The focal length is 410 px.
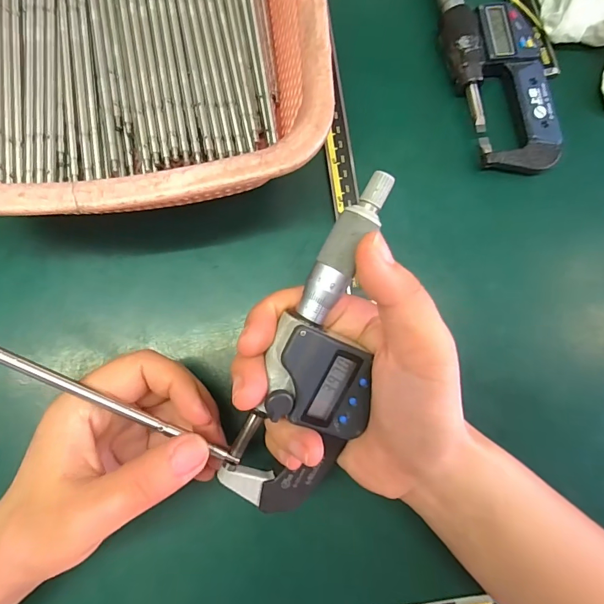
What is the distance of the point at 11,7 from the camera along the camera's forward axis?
9.63 inches

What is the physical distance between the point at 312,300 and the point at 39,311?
186 millimetres

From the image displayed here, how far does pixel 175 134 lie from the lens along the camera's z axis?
9.48 inches

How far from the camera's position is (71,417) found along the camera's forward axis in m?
0.171

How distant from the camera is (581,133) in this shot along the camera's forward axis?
0.922 ft

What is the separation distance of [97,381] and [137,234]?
105mm

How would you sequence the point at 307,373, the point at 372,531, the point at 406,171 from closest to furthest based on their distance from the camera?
the point at 307,373, the point at 372,531, the point at 406,171

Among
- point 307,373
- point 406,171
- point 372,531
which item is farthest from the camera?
point 406,171

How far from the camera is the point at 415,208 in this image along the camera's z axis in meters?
0.271

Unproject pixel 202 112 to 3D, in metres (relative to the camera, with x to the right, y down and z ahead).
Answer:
(-0.061, -0.114, 0.243)

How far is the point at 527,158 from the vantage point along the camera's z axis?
0.260m

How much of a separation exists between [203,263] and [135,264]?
4.4 centimetres

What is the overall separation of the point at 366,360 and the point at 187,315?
0.399 ft

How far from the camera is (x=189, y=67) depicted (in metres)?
0.247

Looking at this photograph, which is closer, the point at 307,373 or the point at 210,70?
the point at 307,373

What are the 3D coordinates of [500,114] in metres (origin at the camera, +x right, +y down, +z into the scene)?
(0.133, -0.126, 0.284)

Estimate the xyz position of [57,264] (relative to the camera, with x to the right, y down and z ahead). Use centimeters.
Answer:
(-15.5, -2.3, 24.9)

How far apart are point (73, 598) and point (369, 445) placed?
18.8cm

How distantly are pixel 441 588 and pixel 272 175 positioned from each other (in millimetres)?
241

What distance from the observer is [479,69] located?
0.264 metres

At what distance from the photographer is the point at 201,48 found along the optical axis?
0.250 meters

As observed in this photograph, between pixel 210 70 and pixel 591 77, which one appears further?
pixel 591 77

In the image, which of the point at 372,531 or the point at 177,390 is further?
the point at 372,531
